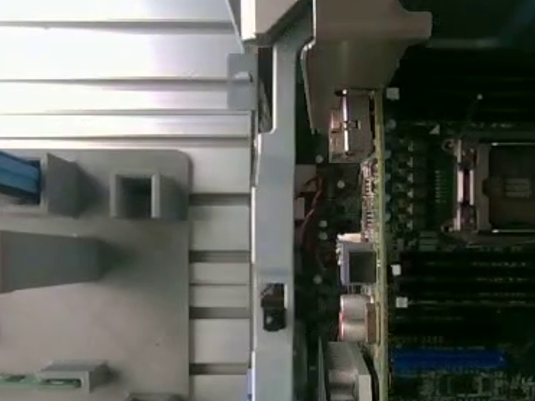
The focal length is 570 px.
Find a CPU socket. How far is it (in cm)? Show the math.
Pixel: (518, 181)
Edges: (513, 134), (516, 237)
Size in the image = √((516 − 513)² + (237 − 134)²) = 103 px
Physical size ≈ 6.9 cm
Distance from the camera = focal length × physical size / size in the image = 570 × 6.9 / 103 = 38.2 cm
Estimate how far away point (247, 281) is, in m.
0.400
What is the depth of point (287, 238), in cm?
23.2
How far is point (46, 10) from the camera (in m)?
0.390
